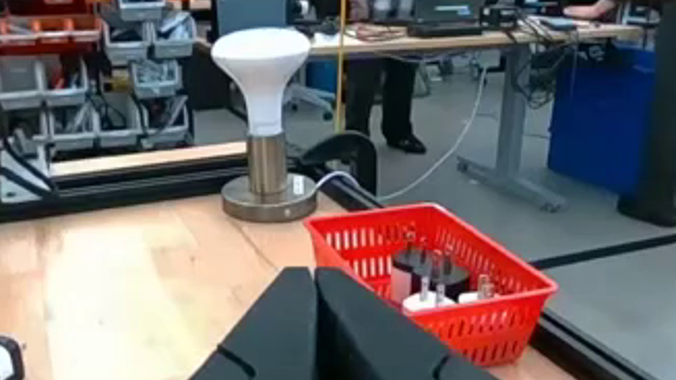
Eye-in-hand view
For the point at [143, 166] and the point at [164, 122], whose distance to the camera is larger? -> the point at [164, 122]
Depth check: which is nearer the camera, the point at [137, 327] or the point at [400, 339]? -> the point at [400, 339]
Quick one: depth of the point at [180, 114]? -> 226.0 centimeters
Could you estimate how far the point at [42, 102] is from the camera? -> 208.3 centimeters
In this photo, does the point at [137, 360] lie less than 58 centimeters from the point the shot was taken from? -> yep
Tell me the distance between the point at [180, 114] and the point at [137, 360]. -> 191.9 centimeters
